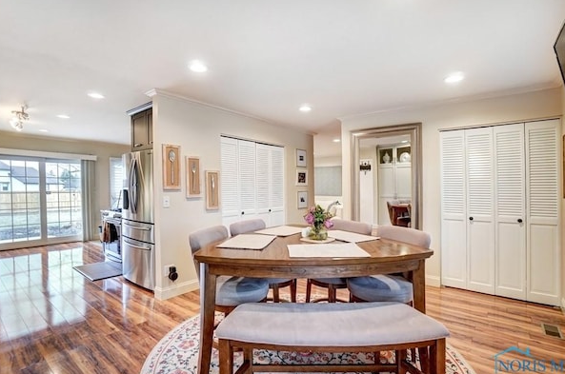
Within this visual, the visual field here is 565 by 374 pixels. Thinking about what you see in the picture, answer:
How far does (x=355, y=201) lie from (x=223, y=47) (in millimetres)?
2731

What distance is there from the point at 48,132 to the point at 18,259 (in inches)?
93.5

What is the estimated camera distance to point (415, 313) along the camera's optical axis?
1.40 m

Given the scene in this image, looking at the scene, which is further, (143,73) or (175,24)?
(143,73)

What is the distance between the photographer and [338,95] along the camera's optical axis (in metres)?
3.15

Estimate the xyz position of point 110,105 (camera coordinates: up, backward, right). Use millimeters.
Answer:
(1050, -3627, -2195)

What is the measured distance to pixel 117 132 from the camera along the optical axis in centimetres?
553

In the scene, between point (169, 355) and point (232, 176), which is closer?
point (169, 355)

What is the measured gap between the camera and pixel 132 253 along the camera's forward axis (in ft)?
11.6

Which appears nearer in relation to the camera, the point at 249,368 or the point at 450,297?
the point at 249,368

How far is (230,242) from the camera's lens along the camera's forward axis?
200 centimetres

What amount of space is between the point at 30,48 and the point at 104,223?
3.24m

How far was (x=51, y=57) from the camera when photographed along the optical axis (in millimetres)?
2283

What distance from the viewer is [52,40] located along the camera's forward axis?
6.59 feet

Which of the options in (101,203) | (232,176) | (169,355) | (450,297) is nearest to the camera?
(169,355)

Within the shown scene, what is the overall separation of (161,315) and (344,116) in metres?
3.38

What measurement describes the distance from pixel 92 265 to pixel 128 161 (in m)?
2.08

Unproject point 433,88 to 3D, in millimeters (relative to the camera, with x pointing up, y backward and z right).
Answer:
(1039, -2862, 1585)

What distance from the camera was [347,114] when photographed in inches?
156

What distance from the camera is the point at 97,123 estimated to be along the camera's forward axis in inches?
185

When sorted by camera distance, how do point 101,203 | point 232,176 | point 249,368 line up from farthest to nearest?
point 101,203 → point 232,176 → point 249,368

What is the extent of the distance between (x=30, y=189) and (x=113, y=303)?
4525mm

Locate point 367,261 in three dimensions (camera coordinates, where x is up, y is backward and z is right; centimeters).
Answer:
(-41, -152, 47)
